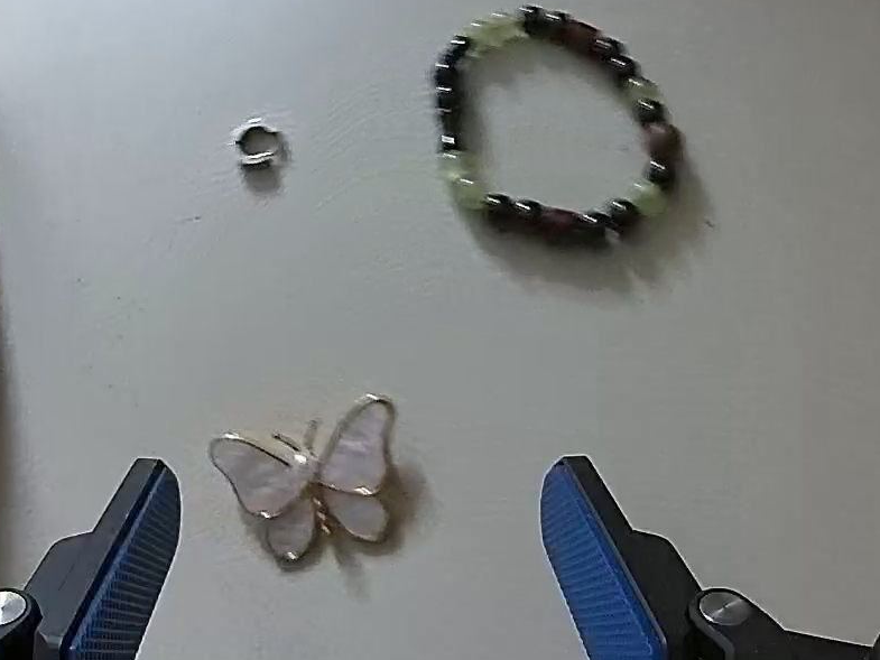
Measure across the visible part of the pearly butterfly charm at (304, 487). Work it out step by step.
Real size: about 3.3 cm
Edges: (241, 505), (390, 463)
Size in pixels = sqrt((390 - 241)^2 + (505 - 463)^2) = 155 px
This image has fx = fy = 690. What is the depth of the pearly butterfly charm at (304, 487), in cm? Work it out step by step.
Depth = focal length * real size / size in pixels = 690 * 3.3 / 155 = 14.7 cm
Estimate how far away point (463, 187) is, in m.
0.152
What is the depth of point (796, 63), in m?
0.149
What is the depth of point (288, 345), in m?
0.152
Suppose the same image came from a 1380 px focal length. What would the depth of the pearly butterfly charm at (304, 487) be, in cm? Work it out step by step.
Depth = focal length * real size / size in pixels = 1380 * 3.3 / 155 = 29.4 cm
